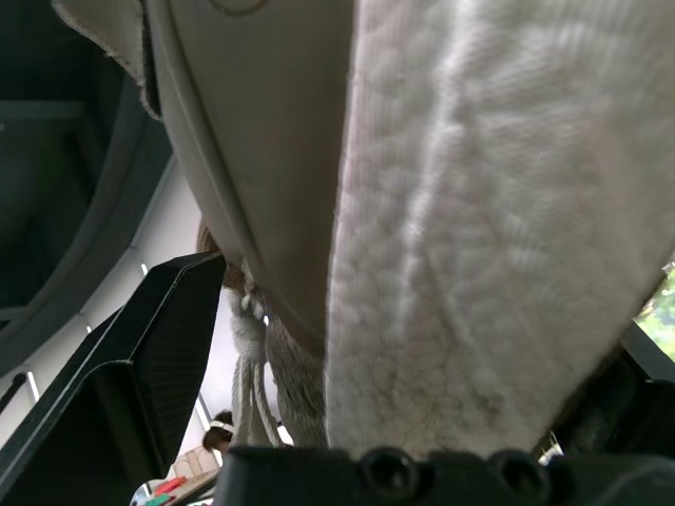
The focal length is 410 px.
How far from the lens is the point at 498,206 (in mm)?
64

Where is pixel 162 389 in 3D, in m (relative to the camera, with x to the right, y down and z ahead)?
(-0.029, 0.023, 0.069)

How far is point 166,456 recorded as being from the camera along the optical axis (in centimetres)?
7.0

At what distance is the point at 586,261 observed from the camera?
74mm

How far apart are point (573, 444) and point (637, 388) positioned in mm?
16

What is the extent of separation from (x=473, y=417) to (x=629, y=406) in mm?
24

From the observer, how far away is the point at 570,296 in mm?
71

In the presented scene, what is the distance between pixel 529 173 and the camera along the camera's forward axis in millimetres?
62

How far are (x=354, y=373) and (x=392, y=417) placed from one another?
1.1 centimetres

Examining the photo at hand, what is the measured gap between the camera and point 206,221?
0.10 m

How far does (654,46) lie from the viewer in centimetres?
5.7

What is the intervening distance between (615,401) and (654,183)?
0.130ft

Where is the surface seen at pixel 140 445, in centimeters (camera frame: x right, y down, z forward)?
(-3.2, 3.2, 6.7)

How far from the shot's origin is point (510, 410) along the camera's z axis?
71 millimetres

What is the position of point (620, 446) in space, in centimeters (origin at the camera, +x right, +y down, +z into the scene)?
(4.6, 3.2, 6.6)

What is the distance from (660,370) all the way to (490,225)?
35mm

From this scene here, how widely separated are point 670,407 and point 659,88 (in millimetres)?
49

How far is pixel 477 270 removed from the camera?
0.216ft
